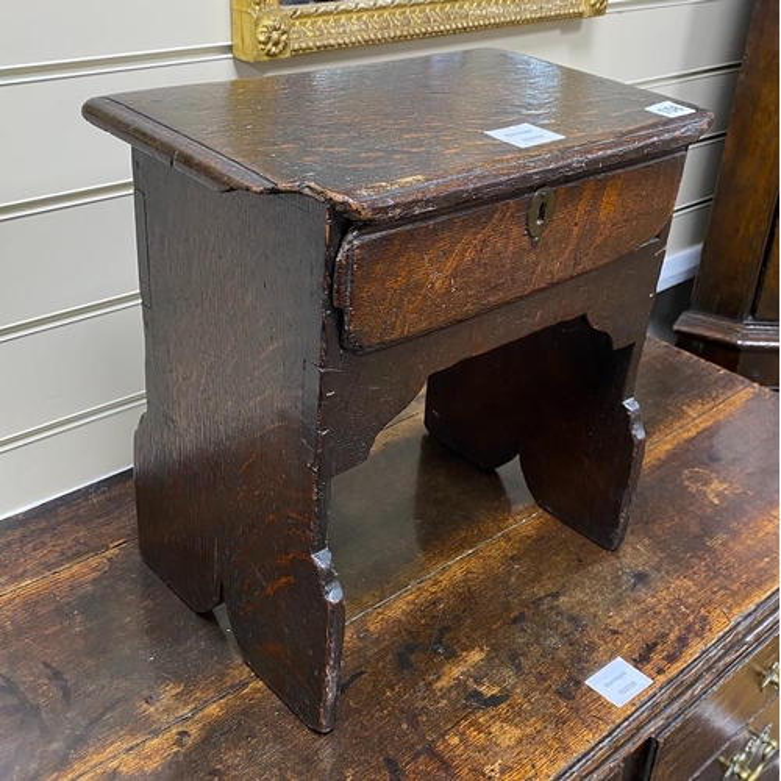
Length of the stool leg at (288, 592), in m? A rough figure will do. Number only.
0.20
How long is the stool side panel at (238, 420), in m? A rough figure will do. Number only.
0.38
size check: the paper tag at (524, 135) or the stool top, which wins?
stool top
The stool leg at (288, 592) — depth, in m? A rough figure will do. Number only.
1.05
